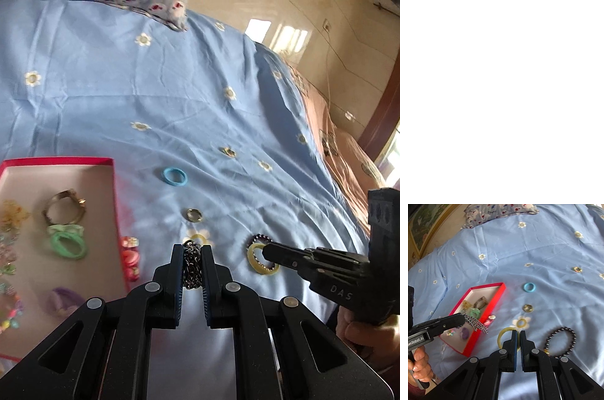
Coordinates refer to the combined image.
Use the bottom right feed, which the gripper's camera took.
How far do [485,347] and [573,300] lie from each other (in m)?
0.241

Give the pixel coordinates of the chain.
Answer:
(476, 323)

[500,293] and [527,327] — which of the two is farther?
[500,293]

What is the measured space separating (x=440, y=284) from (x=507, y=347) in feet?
3.265

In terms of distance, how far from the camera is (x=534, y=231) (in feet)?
1.334

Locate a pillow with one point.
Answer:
[500, 212]

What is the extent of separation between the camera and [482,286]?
1.396ft

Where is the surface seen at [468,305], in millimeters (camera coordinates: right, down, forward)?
(-159, 11, 375)

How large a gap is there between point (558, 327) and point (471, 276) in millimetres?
644

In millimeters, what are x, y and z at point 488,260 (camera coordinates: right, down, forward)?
(-114, -268, 558)

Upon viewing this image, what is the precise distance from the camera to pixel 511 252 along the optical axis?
1.645 feet

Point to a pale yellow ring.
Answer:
(502,335)

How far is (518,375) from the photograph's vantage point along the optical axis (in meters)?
0.122

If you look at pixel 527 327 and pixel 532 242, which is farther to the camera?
pixel 532 242

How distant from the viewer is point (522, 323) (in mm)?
220

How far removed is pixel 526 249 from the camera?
456mm

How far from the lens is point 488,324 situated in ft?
0.844

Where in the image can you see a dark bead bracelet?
(560,341)

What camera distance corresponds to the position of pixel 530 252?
44.1cm

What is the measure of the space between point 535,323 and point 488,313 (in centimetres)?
14.4

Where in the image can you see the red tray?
[493,301]

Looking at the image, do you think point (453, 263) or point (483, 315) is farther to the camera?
point (453, 263)
